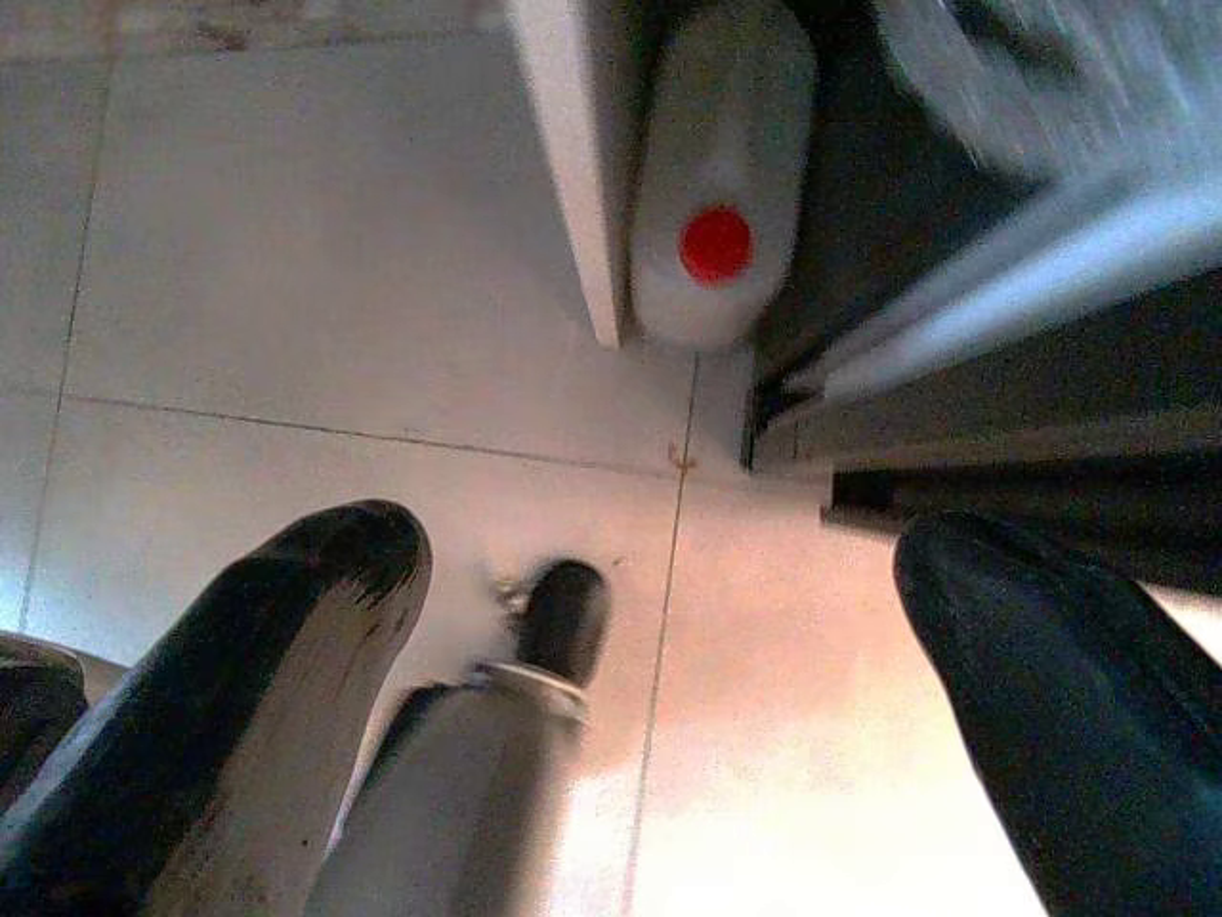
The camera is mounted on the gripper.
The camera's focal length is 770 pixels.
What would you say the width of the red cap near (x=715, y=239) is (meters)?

Probably around 0.045 meters.

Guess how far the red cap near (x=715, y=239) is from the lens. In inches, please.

About 18.3 inches from the camera.

